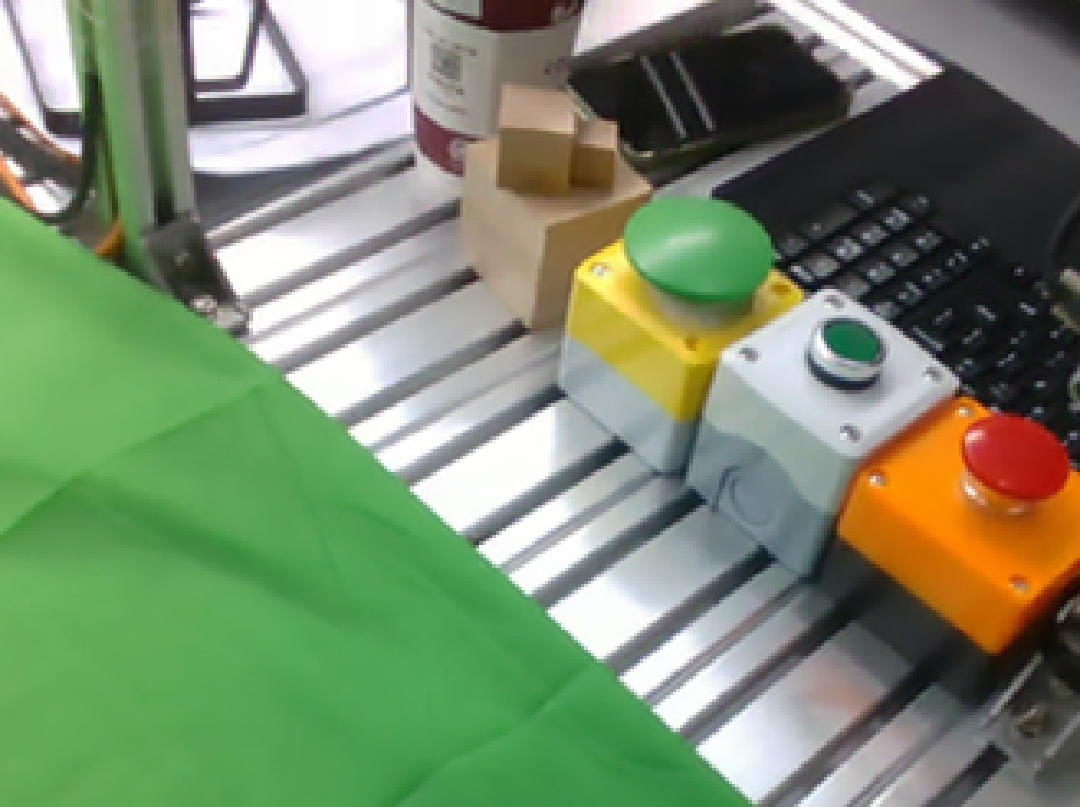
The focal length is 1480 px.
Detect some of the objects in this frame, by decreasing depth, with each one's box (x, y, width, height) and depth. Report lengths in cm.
- black smartphone: [568, 26, 282, 145], 79.4 cm
- wooden block: [460, 141, 193, 190], 63.6 cm
- wooden block: [571, 118, 49, 72], 63.1 cm
- wooden block: [496, 85, 82, 109], 61.1 cm

